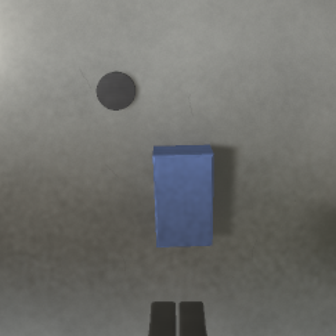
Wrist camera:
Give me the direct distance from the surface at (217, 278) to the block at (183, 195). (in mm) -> Roughly 64 millimetres in a straight line.
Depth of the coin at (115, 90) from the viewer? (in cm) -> The camera is 20.8 centimetres from the coin at (115, 90).
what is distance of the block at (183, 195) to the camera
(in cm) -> It's 20.8 centimetres away.
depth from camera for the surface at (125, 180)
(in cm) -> I'd estimate 22.5 centimetres.
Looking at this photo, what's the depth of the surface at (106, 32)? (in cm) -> Somewhere near 20.1 centimetres.
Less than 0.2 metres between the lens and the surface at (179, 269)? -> no
